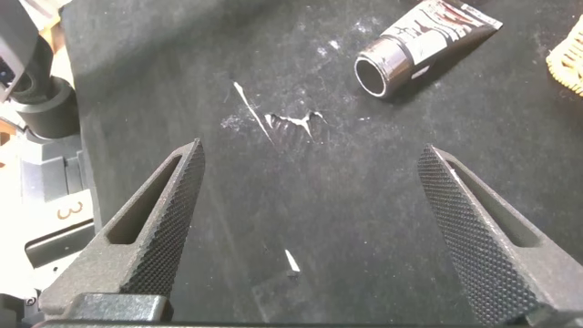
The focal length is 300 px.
Q1. What's the front-to-back distance from the surface at (479, 257) to the surface at (278, 169), relative to the camera (cm)? Return JSON.
A1. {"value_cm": 21.0}

Q2. What's the front-to-back distance from the surface at (285, 136) to the surface at (148, 99), relative to the camera (cm)? Return JSON.
A2. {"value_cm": 9.2}

Q3. What's the front-to-back distance from the surface at (377, 49) to the surface at (137, 134), relative to the camera (cm)? Return JSON.
A3. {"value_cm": 12.9}

Q4. What is the depth value of the surface at (166, 276) (cm)? Return JSON.
A4. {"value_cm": 9.1}

Q5. How much distance lies between the surface at (377, 49) and the surface at (148, 99), point to point (cm)? Return JSON.
A5. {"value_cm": 30.5}

